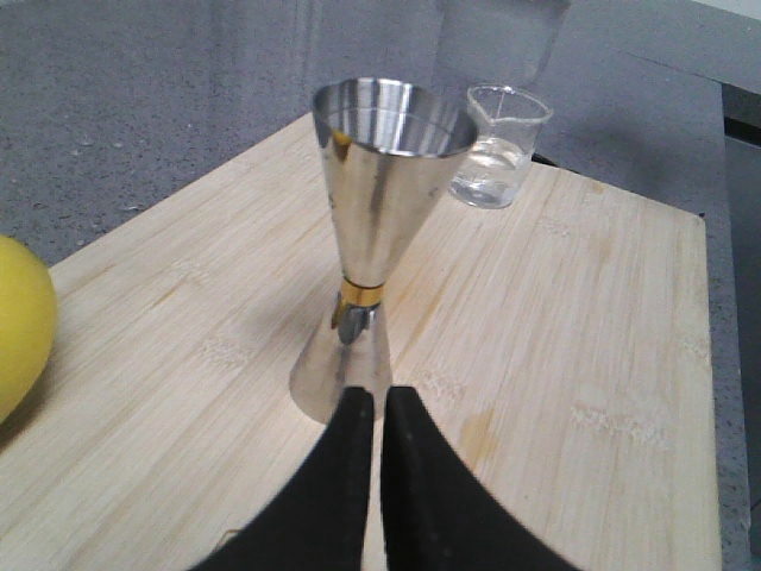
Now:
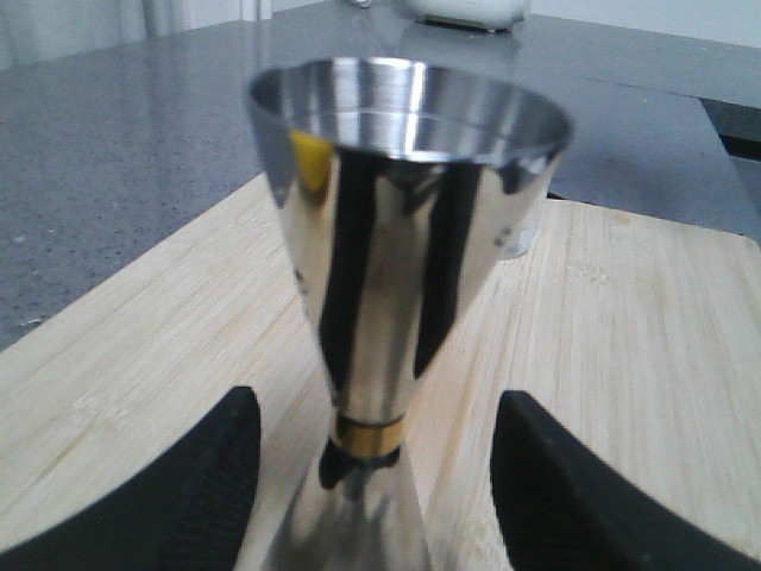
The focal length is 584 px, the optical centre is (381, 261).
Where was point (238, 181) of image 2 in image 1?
[287, 117]
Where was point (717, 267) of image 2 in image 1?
[661, 235]
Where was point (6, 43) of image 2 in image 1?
out of view
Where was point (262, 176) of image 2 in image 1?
[308, 116]
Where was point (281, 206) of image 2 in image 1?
[329, 157]
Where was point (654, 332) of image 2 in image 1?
[590, 276]
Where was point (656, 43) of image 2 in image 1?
[701, 19]
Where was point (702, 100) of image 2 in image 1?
[722, 85]
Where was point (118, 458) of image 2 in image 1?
[201, 301]
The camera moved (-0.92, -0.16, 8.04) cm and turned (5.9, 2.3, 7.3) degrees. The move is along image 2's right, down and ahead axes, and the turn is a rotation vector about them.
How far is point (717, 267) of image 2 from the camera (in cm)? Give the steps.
Match in image 1: (661, 235)
Lens distortion: small
With the camera's turn undone = (661, 235) rotated by (-5.9, -2.3, -7.3) degrees = (630, 262)
Parallax in x = 630 − 717 = -87 px
Pixels from centre = 630 − 381 = 249 px
Depth = (focal length × move right − pixels from centre × move ahead) ÷ parallax = (584 × (-0.92) − 249 × 8.04) ÷ (-87) = (-537.28 − 2001.96) ÷ (-87) = -2539.24 ÷ (-87) = 29.2 cm
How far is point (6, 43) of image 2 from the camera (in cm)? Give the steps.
Match in image 1: out of view, so can't triangulate
Depth ≈ 53.5 cm
